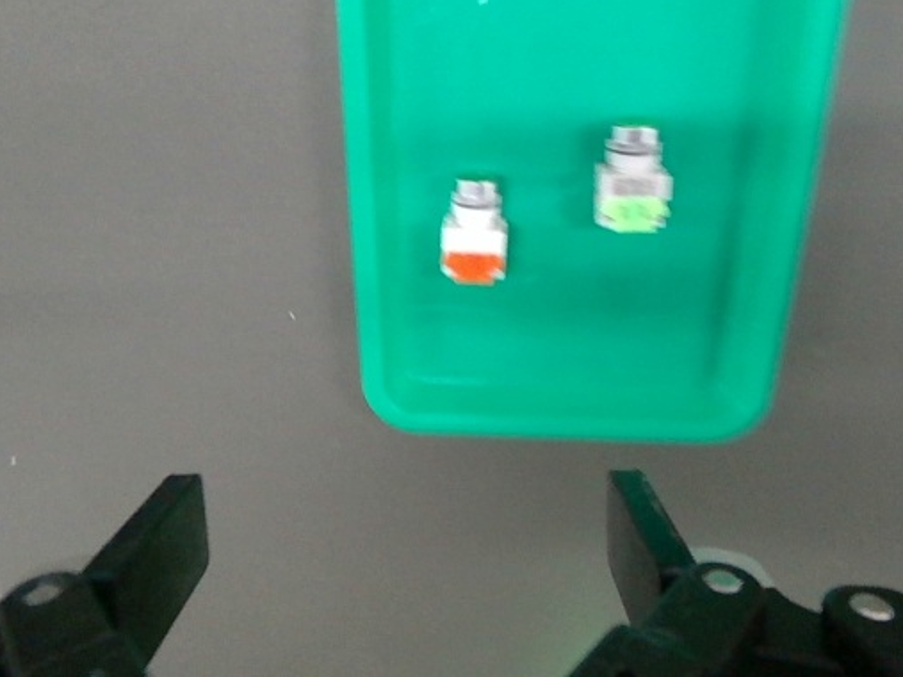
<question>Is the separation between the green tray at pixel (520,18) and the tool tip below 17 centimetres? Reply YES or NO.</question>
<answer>NO.</answer>
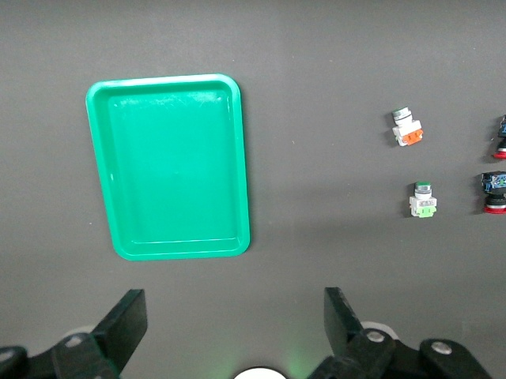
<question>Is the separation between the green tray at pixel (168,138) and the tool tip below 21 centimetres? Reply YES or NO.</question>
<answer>NO.</answer>
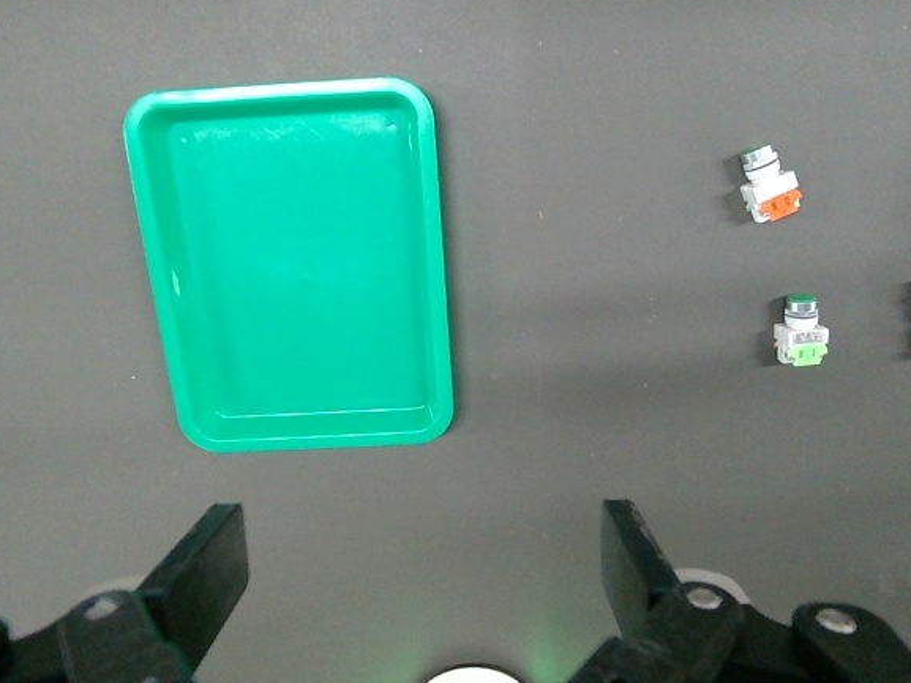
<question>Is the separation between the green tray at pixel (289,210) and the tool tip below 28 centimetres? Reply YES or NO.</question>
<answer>NO.</answer>
